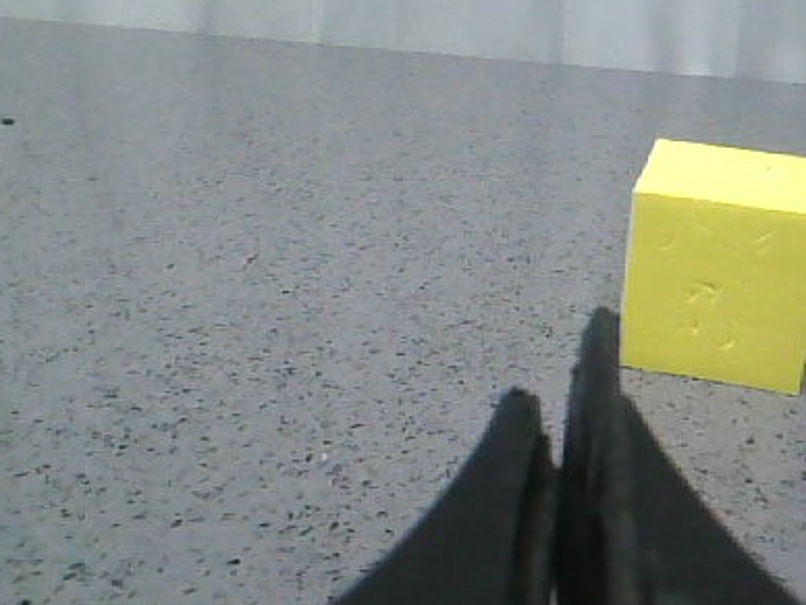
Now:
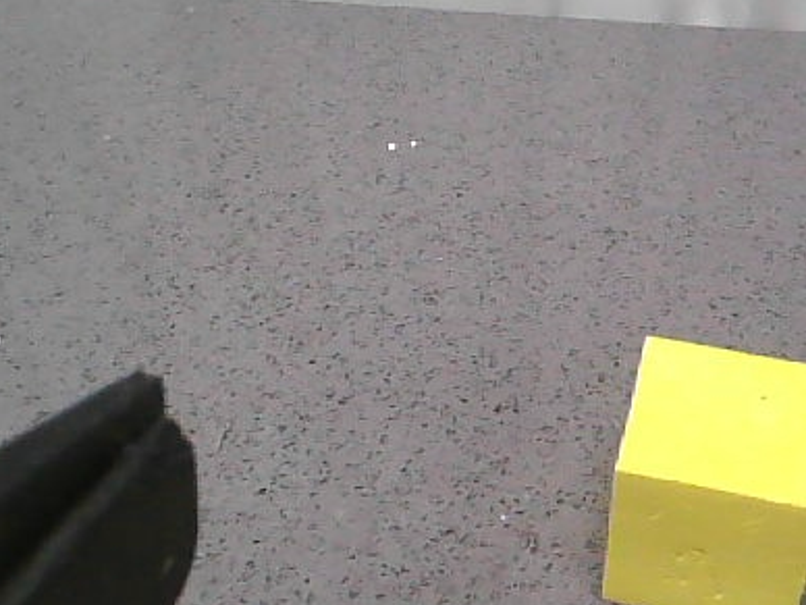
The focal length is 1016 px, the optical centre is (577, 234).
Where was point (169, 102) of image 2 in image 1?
[200, 87]
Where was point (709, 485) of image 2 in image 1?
[722, 200]
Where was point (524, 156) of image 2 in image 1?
[531, 131]
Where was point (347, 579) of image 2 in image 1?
[368, 343]
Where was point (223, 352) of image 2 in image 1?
[248, 217]
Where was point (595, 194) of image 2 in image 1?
[598, 153]
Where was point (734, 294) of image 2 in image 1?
hidden
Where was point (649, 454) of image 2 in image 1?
[665, 184]
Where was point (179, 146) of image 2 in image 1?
[209, 110]
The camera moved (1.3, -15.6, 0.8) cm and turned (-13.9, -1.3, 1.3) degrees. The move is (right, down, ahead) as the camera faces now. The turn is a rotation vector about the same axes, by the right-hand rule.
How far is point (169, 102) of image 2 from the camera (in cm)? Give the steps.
In image 1: (200, 87)
Lens distortion: small
With the camera's turn undone = (200, 87) rotated by (13.9, 1.3, -1.3) degrees = (196, -168)
Parallax in y = -168 - 102 = -270 px
Pixels from centre = -168 - 234 = -402 px
Depth = (focal length * move down - pixels from centre * move ahead) / parallax = (1016 * (-15.6) - (-402) * 0.8) / (-270) = (-15849.6 - (-321.6)) / (-270) = -15528 / (-270) = 57.5 cm
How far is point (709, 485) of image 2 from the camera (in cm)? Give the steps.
In image 1: (722, 200)
Lens distortion: small
With the camera's turn undone = (722, 200) rotated by (13.9, 1.3, -1.3) degrees = (748, -58)
Parallax in y = -58 - 485 = -543 px
Pixels from centre = -58 - 234 = -292 px
Depth = (focal length * move down - pixels from centre * move ahead) / parallax = (1016 * (-15.6) - (-292) * 0.8) / (-543) = (-15849.6 - (-233.6)) / (-543) = -15616 / (-543) = 28.8 cm
